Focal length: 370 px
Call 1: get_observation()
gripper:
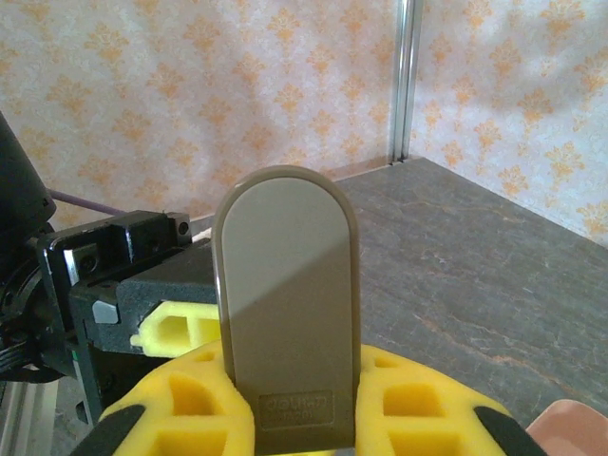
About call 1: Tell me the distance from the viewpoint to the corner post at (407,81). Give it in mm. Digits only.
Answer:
778
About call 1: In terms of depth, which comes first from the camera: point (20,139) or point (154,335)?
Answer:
point (154,335)
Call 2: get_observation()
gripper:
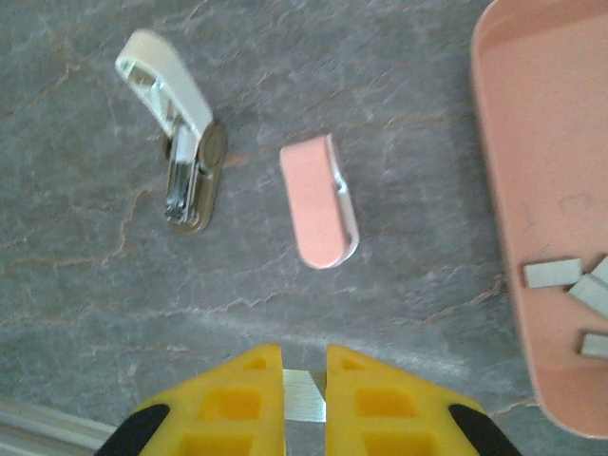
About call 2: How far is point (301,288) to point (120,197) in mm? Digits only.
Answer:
132
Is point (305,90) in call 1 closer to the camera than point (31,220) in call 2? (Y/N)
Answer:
N.
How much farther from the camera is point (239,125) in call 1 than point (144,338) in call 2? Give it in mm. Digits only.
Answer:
449
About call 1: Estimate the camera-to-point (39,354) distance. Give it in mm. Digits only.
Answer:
155
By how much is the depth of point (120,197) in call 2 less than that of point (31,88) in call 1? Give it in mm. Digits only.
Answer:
292
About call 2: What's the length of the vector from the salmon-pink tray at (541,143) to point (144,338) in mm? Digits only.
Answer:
258
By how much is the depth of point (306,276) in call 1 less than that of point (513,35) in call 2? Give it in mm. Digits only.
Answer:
104
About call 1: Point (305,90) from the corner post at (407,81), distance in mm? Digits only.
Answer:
227
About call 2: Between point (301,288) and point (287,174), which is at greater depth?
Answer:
point (301,288)
